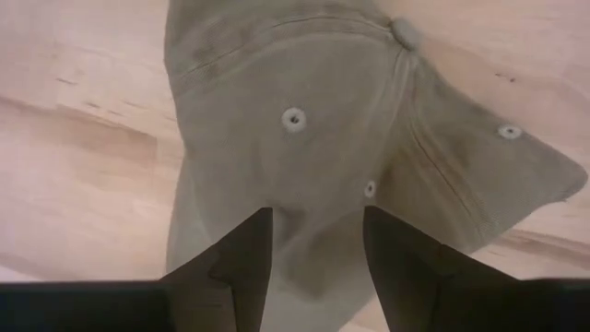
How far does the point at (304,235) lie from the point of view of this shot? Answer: It's about 13.1 cm away.
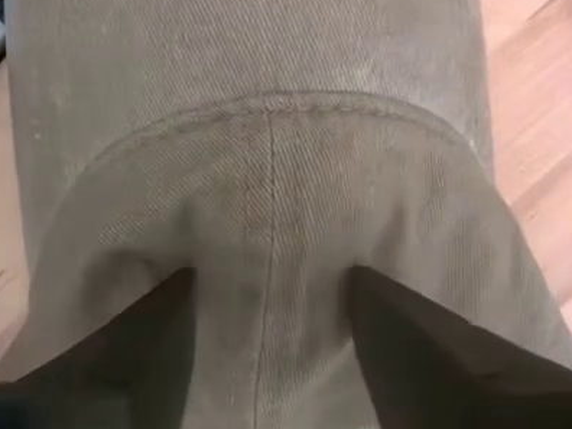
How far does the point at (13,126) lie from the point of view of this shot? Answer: It's about 12.8 cm away.
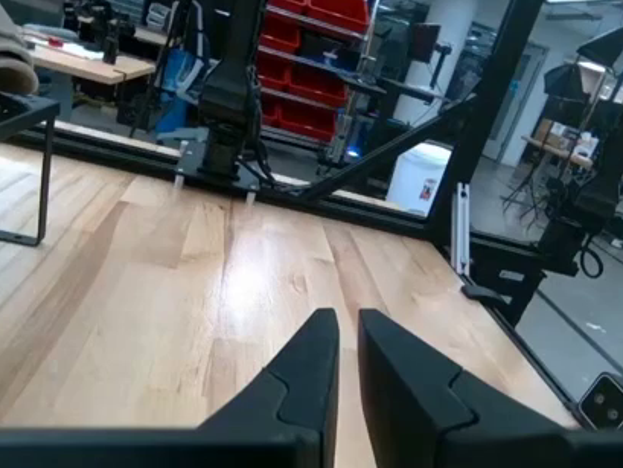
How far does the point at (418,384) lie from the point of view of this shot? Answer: It's about 6.9 cm away.
